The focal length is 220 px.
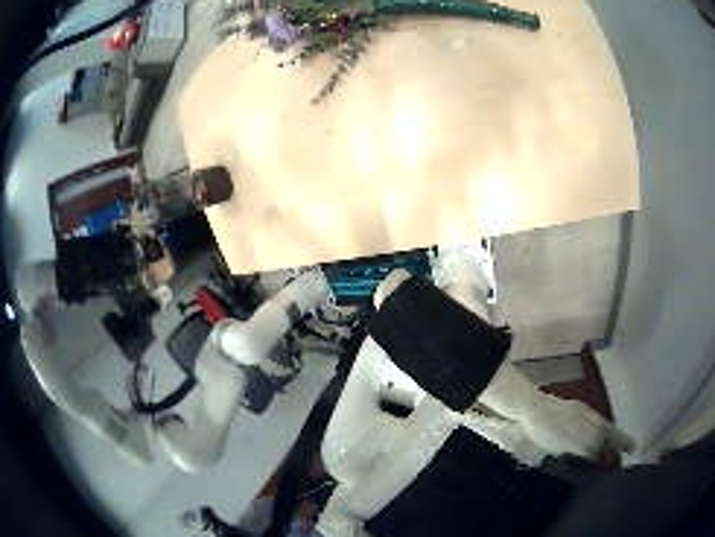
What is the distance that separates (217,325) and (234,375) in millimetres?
143

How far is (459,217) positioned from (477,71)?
25.9cm

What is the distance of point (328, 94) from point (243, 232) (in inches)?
20.04

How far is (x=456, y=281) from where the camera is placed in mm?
350

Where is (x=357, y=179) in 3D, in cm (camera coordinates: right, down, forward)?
(-0.3, -17.9, 42.2)

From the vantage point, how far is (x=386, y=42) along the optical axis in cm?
26.0

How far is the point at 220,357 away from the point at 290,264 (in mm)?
315

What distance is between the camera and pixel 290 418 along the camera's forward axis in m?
1.573

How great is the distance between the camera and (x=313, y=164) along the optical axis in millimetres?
452

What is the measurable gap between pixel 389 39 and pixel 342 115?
17.2 centimetres

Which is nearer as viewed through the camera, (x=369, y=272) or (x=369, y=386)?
(x=369, y=386)

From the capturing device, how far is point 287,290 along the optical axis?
0.613m

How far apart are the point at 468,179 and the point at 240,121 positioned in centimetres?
59.6

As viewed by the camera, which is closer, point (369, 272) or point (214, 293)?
point (369, 272)

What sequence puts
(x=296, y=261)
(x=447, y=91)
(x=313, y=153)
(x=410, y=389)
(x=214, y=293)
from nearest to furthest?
1. (x=410, y=389)
2. (x=447, y=91)
3. (x=313, y=153)
4. (x=296, y=261)
5. (x=214, y=293)

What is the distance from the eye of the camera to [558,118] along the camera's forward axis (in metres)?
0.203

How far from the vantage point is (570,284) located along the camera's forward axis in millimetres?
889

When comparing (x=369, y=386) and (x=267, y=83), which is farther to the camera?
(x=267, y=83)

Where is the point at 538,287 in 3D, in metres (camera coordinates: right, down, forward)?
(1.005, 0.141, 0.994)

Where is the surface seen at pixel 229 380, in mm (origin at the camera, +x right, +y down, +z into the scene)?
(-296, 261, 446)

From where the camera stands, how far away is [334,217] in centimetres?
49.5

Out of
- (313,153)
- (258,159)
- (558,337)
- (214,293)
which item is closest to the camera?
(313,153)

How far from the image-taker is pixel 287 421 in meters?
1.558
